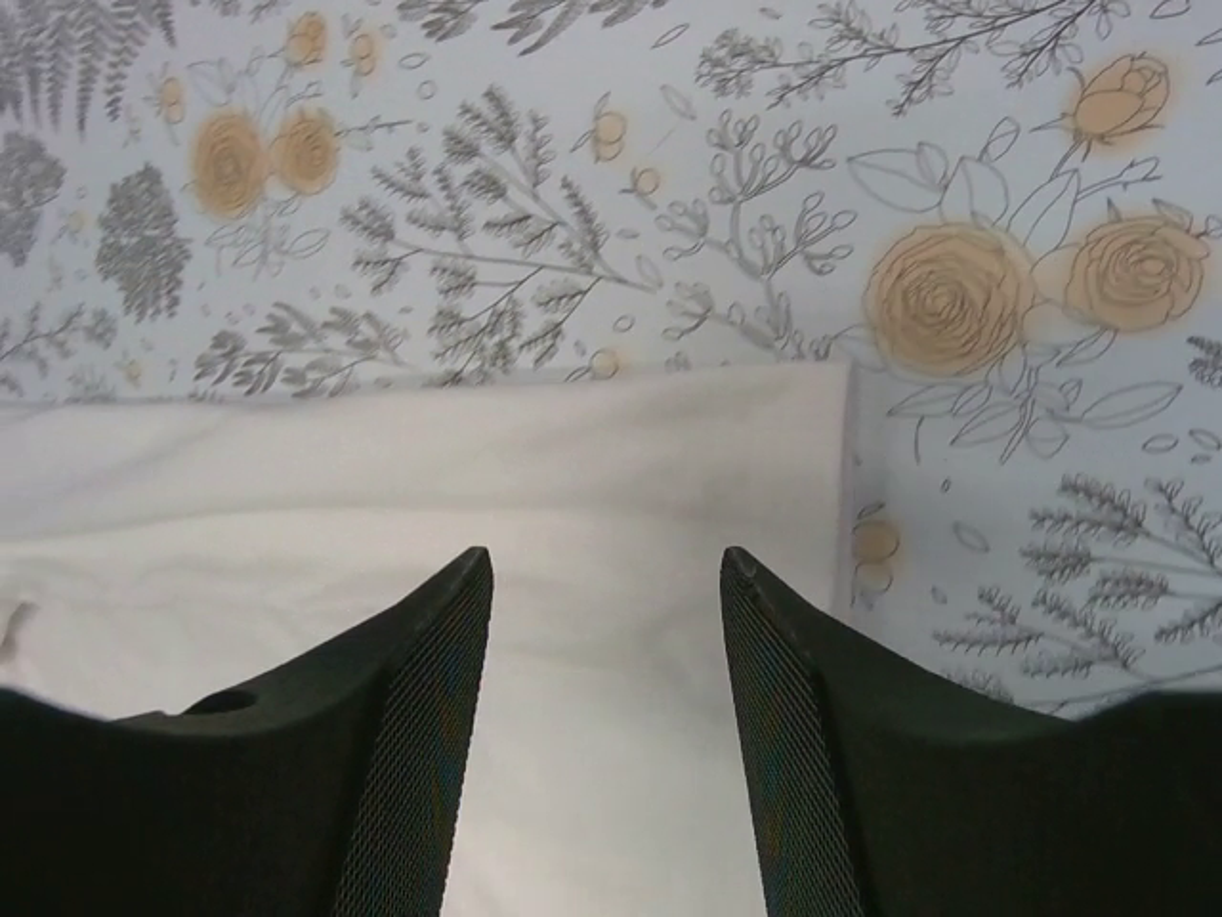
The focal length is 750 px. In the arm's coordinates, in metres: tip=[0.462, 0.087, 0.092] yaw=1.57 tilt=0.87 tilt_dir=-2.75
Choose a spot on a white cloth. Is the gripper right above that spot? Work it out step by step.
White cloth: pixel (188, 545)
Spot straight below the gripper: (718, 510)
Error right in the picture ≈ -0.227 m
Error up in the picture ≈ -0.027 m
Picture right, in the arm's axes = (cos(yaw), sin(yaw)) = (cos(1.57), sin(1.57)) = (0.001, 1.000)
Picture up, in the arm's axes = (-sin(yaw), cos(yaw)) = (-1.000, 0.001)
Move = error right × picture right + error up × picture up = -0.227 × (0.001, 1.000) + (-0.027) × (-1.000, 0.001) = (0.027, -0.227) m
New position = tip + move = (0.462, 0.087) + (0.027, -0.227) = (0.489, -0.140) m
Length of the move = √(0.027² + (-0.227)²) = 0.229 m
Lined up (within 0.02 m)? 0.229 ≥ 0.02, so no
